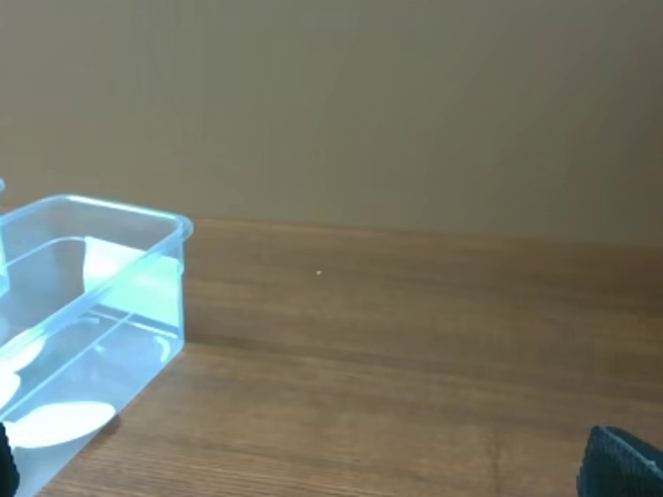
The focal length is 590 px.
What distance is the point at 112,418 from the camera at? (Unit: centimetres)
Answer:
It's 36.5 cm away.
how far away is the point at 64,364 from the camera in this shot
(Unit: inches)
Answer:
Approximately 12.6 in.
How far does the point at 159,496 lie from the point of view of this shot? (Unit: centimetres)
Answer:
The point at 159,496 sits about 31.3 cm away.
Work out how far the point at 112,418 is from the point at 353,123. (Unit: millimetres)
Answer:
About 360 mm.
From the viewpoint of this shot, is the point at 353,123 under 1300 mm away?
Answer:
Yep
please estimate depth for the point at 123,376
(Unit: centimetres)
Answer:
Estimated at 37.7 cm.
